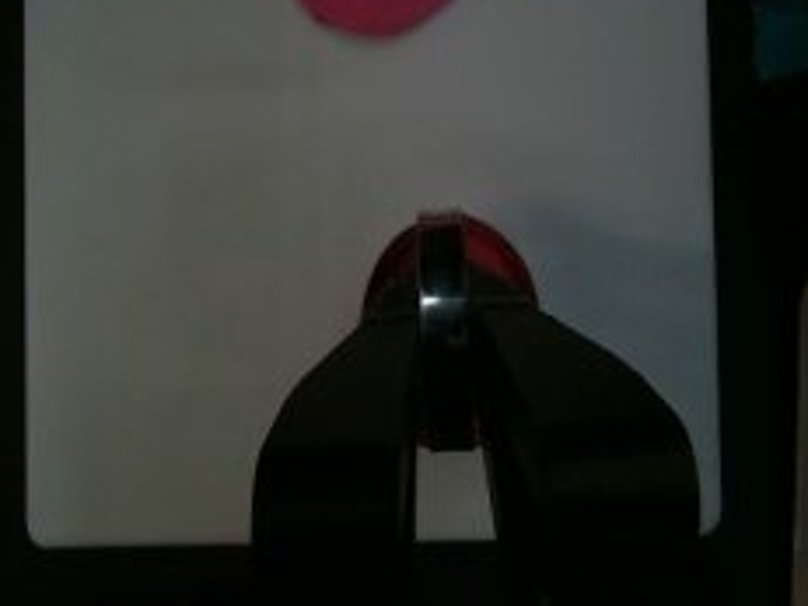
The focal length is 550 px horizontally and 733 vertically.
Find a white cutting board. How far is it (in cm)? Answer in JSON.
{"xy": [218, 173], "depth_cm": 20.0}
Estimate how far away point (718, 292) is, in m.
0.195
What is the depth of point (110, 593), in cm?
19.6
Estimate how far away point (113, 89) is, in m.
0.202
